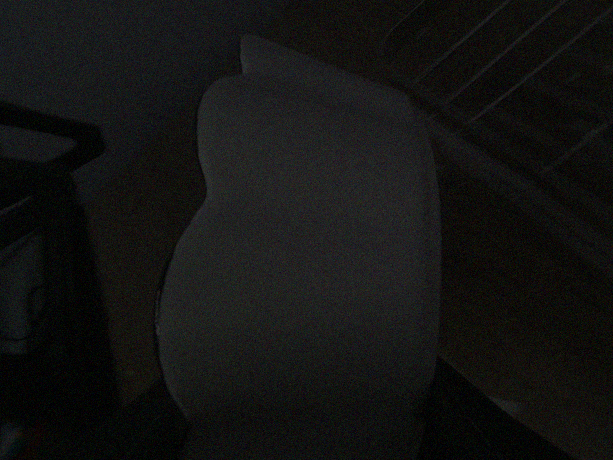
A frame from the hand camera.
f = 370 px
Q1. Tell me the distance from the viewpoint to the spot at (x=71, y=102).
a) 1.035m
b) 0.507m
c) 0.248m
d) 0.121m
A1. b)

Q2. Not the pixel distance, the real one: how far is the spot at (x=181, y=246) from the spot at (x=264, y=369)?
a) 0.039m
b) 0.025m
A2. b)

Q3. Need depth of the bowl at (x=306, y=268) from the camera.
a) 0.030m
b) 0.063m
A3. b)

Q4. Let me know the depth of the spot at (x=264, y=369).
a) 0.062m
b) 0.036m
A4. a)

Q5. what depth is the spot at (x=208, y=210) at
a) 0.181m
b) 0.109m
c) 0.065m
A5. c)

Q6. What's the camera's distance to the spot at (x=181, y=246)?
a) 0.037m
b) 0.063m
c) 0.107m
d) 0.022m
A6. b)

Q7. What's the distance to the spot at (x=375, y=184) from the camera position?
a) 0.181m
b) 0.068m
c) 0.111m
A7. b)

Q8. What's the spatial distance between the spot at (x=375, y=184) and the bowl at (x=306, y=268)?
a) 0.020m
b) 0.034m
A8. a)

